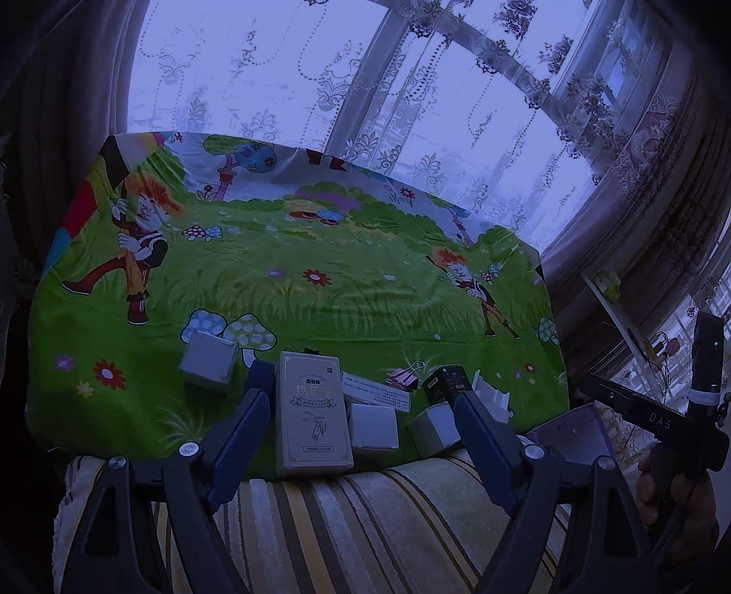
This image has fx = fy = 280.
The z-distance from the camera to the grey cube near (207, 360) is 20.5 cm.
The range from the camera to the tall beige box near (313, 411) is 20.0 cm.
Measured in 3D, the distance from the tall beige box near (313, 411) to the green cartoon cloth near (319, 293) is 19.2 cm.
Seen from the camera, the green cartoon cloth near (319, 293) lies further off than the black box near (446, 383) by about 7.4 cm.
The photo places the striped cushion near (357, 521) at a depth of 14.3 cm.
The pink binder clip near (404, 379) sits 29.2 cm from the camera.
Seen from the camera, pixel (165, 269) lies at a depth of 28.6 cm.
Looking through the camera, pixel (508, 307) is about 54.3 cm away.
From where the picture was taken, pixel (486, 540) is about 13.1 cm away.
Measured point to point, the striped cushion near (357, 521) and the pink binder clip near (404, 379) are 16.8 cm apart.
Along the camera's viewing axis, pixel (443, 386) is 29.1 cm out.
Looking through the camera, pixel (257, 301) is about 31.0 cm away.
